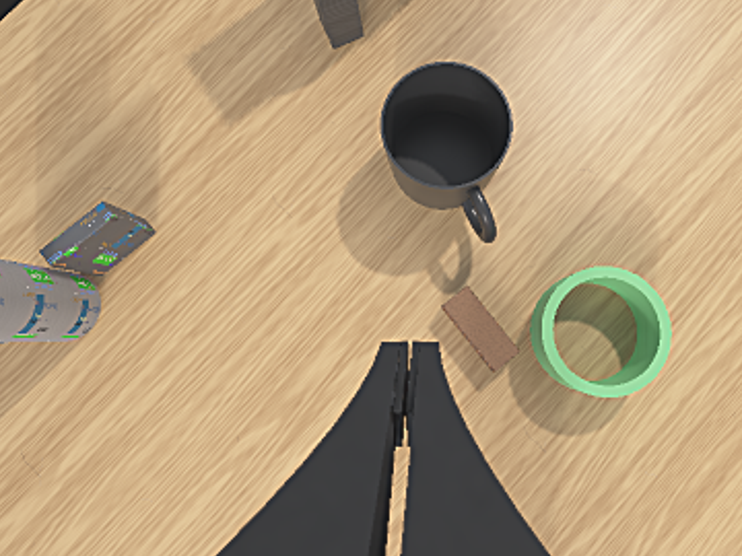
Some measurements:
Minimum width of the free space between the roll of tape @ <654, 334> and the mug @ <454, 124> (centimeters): 5.5 centimeters
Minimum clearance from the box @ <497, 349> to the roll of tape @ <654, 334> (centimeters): 1.4 centimeters
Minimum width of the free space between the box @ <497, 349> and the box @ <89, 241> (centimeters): 23.1 centimeters
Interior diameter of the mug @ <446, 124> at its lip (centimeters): 8.6 centimeters
